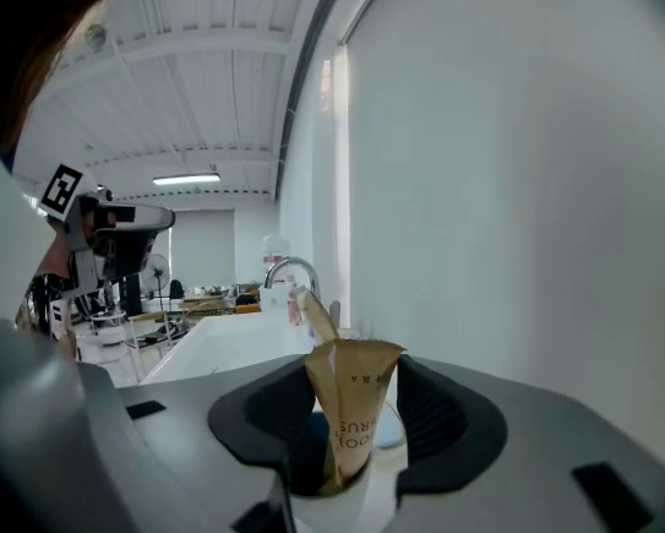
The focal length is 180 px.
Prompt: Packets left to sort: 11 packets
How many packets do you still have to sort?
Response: 11 packets

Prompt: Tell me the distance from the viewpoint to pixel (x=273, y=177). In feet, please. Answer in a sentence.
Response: Pixel (x=273, y=177) sits about 11.5 ft away.

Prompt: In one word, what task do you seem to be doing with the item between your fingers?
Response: Grasping

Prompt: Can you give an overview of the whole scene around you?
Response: A gripper with black-padded fingers is around a brown paper packet near a white sink with a curved metal faucet. A plain pale wall fills the right side, and another device with a black-and-white square marker is on the left. Behind them is a large room with a white ceiling, a lit ceiling light, a fan and some cluttered furniture.

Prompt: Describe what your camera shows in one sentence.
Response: A brown paper packet with printed lettering sits between the dark gripper fingers, with a white sink and a curved metal faucet behind it.

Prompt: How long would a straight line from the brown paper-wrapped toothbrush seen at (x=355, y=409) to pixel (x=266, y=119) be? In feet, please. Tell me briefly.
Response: Around 10.2 ft, point to point.

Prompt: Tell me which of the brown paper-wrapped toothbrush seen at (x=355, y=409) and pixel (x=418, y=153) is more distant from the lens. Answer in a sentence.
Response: Pixel (x=418, y=153) lies farther out.

